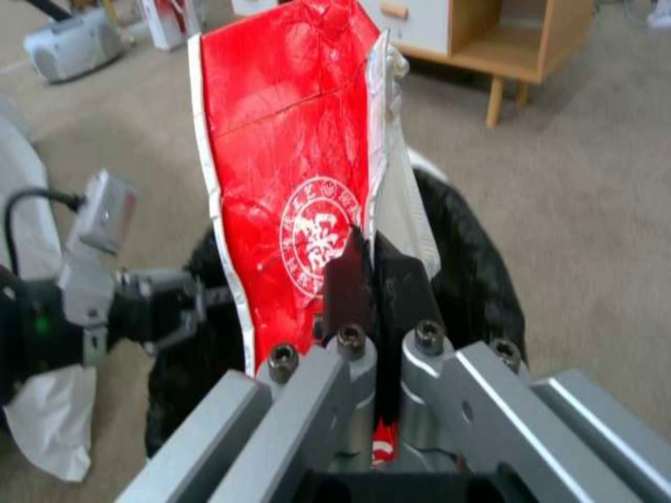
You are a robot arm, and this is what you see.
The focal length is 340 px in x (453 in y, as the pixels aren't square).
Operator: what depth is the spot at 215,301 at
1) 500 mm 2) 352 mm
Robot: 2
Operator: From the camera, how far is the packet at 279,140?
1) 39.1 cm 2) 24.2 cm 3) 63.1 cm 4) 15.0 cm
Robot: 4
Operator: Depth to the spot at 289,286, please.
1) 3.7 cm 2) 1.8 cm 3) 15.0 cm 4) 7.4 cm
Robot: 3
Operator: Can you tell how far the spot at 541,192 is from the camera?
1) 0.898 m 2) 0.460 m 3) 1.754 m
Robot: 1
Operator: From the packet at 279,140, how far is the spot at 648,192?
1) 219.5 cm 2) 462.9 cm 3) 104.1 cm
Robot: 3
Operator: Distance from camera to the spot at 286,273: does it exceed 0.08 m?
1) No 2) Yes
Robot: 2
